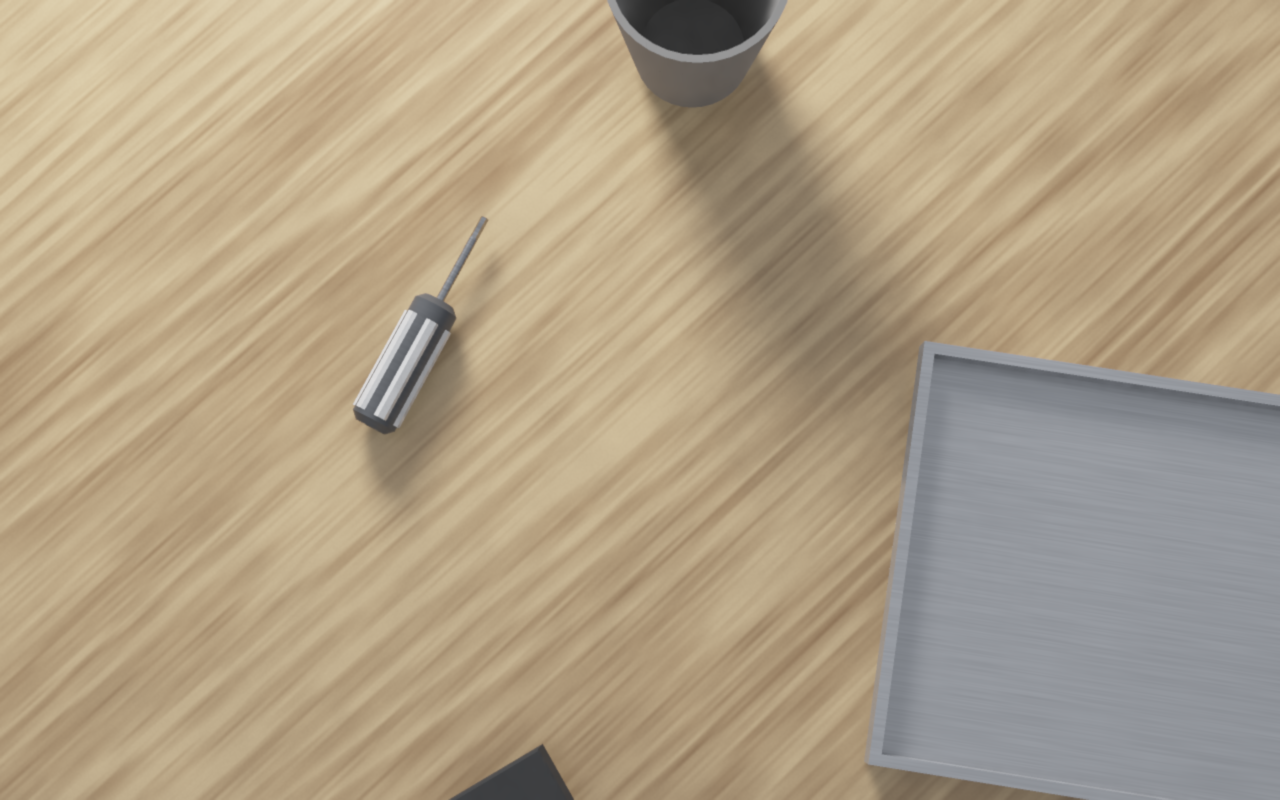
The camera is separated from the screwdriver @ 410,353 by 64.7 cm.
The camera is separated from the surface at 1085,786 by 63.0 cm.
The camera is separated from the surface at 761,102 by 68.2 cm.
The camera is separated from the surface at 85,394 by 66.7 cm.
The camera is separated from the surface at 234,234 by 67.6 cm.
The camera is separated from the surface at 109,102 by 68.5 cm.
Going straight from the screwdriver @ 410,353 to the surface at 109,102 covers 18.1 cm.
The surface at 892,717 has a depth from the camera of 64.2 cm.
